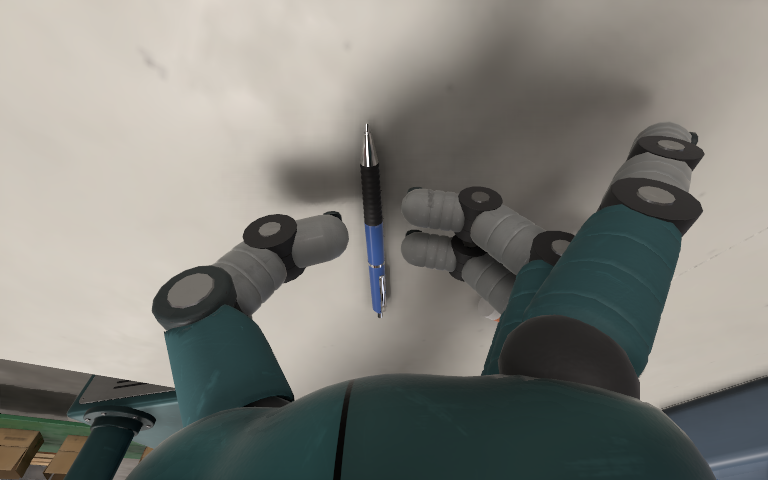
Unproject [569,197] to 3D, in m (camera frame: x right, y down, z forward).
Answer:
(0.101, -0.023, 0.163)

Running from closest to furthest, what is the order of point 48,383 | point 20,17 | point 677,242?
point 677,242 < point 20,17 < point 48,383

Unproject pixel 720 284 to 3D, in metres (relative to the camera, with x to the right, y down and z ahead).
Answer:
(0.250, 0.033, 0.224)

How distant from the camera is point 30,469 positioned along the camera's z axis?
278.3cm

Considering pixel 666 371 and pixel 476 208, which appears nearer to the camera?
pixel 476 208

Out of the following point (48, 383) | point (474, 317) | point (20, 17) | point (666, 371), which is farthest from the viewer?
point (48, 383)

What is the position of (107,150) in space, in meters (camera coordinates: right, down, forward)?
(-0.123, -0.040, 0.134)

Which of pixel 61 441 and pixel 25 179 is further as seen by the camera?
pixel 61 441

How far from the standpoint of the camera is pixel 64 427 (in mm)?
2014

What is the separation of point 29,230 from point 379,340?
0.741 ft

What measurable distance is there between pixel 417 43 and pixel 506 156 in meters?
0.066

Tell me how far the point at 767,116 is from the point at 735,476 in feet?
1.705

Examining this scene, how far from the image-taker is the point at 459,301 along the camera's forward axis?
222 millimetres

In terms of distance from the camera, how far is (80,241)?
16.7 centimetres

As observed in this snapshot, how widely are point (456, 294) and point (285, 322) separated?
0.130m

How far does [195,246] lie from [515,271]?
0.169 meters

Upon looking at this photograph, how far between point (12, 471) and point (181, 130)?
3.447 metres

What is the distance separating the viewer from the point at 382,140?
13.7cm

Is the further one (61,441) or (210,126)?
(61,441)

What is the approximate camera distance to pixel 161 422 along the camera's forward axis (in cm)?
47.8

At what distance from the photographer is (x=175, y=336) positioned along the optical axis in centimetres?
8.4

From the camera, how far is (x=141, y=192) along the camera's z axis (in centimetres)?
14.9

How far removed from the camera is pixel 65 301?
20.1 centimetres
